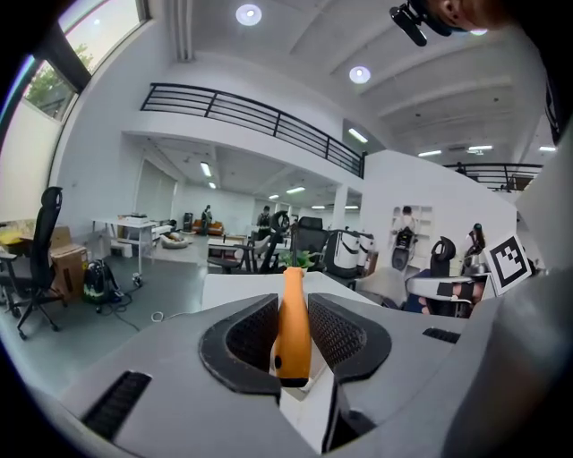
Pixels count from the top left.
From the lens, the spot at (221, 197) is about 5.63 meters away.
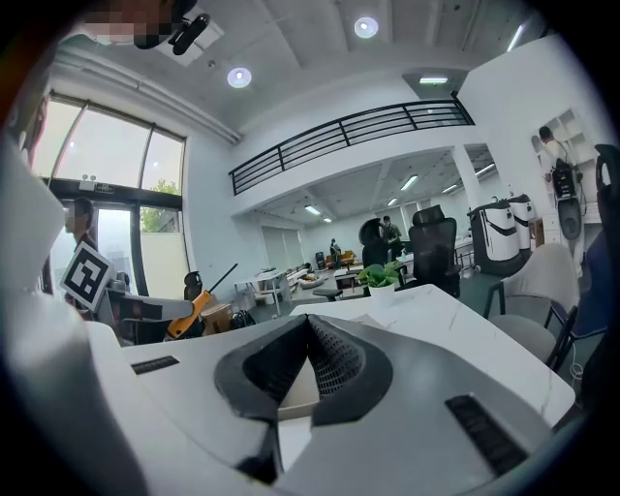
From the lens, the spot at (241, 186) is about 3.49 meters away.
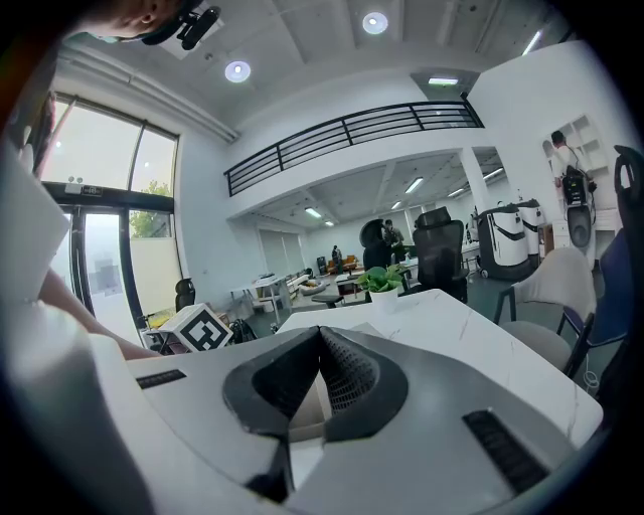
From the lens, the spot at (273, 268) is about 4.74 meters away.
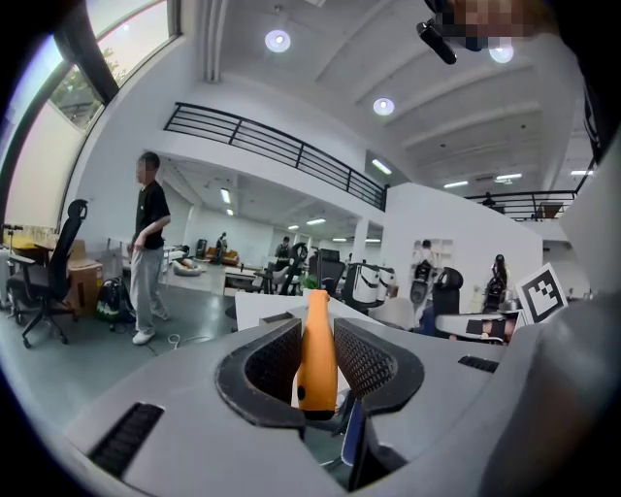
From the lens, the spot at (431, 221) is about 3.04 meters away.
